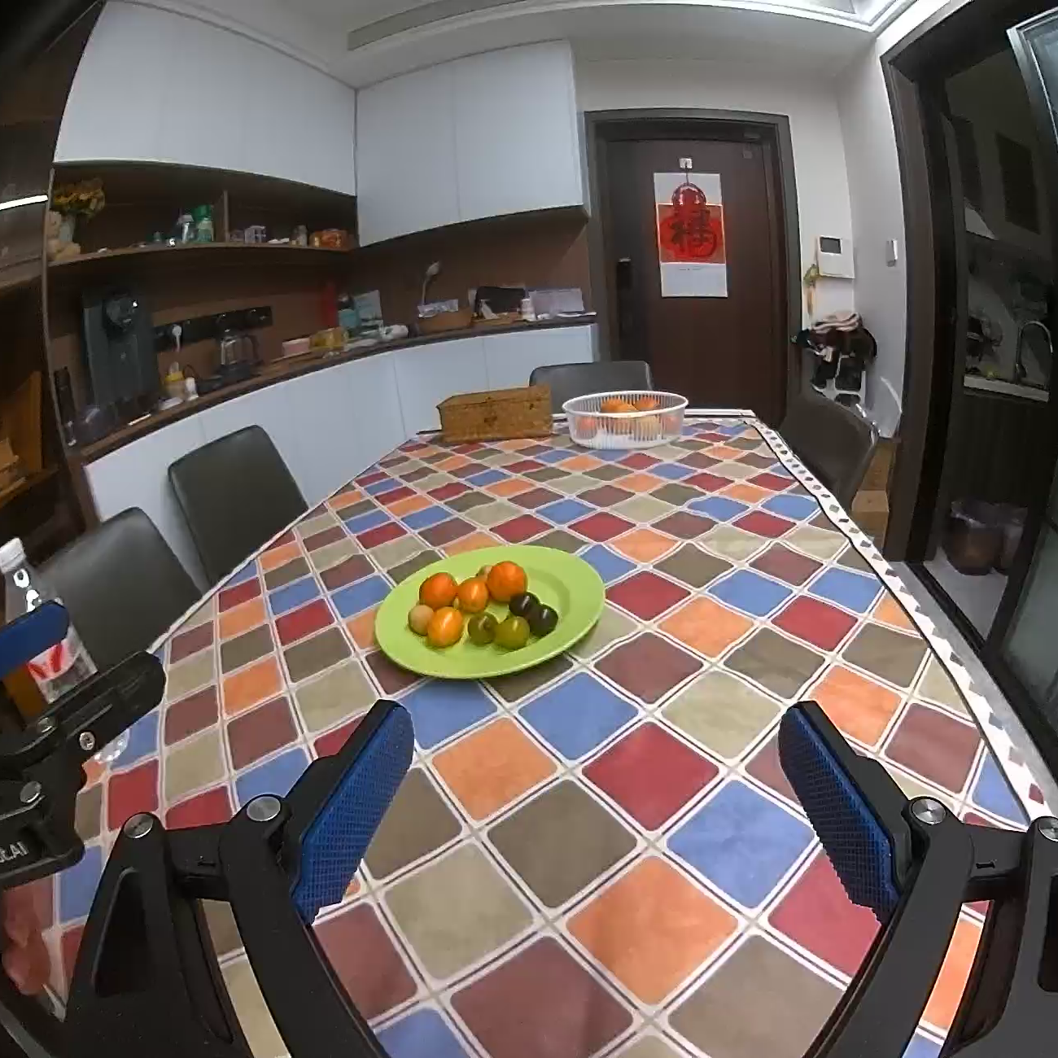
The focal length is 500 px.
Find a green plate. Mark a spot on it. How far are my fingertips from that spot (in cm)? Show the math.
Where the fingertips would meet: at (600, 699), depth ~ 12.9 cm
Green plate: at (563, 582), depth ~ 49.9 cm
Ahead = object depth - fingertip depth = 49.9 - 12.9 = 37.0 cm
Right of the fingertips ~ -3.4 cm
Down from the fingertips ~ -1.5 cm
Straight-line distance = sqrt(ahead**2 + right**2 + down**2) = sqrt(37.0**2 + (-3.4)**2 + (-1.5)**2) = 37.2 cm
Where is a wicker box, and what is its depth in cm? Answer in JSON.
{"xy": [500, 413], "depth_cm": 106.7}
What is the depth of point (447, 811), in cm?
28.0
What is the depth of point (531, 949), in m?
0.199
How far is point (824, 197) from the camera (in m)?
1.737
